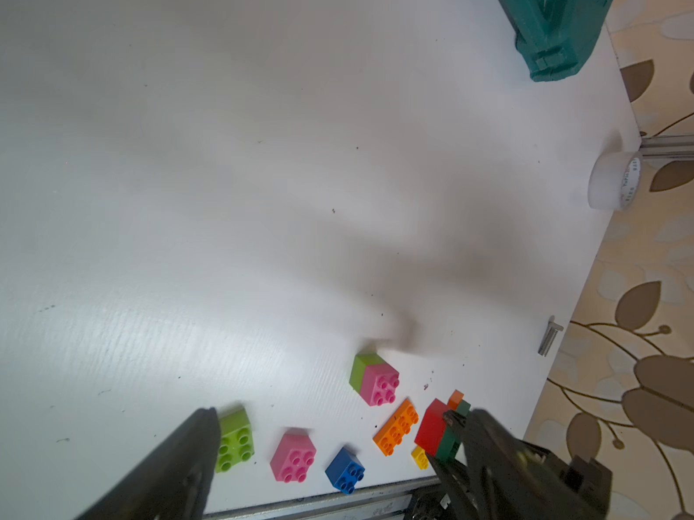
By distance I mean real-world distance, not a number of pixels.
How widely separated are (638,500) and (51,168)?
0.925m

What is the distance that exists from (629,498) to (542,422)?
162mm

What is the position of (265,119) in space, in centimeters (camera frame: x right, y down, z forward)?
(-6.0, -9.7, 21.3)

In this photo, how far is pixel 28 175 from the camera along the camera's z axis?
15.4 cm

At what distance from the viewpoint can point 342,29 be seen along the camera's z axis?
22.9cm

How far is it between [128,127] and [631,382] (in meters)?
0.873

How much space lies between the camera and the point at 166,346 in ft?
0.689

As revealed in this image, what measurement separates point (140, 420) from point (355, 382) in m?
0.189

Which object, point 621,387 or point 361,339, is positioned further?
point 621,387

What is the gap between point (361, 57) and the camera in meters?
0.243

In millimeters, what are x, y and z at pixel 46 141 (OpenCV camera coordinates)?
(-163, -61, 154)

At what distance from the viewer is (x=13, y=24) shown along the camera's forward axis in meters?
0.140

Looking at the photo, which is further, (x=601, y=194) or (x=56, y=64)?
(x=601, y=194)

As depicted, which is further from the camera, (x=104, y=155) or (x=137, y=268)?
(x=137, y=268)

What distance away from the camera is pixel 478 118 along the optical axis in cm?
33.6

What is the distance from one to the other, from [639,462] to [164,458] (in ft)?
2.721

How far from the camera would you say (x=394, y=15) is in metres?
0.251

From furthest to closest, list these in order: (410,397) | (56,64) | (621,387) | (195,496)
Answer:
1. (621,387)
2. (410,397)
3. (56,64)
4. (195,496)

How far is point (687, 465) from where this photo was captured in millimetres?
521

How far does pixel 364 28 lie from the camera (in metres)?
0.239

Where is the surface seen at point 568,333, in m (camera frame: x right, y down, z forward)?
(0.515, 0.159, 0.692)

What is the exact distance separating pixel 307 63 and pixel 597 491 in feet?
1.155

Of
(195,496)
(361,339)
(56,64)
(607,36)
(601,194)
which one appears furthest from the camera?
(601,194)
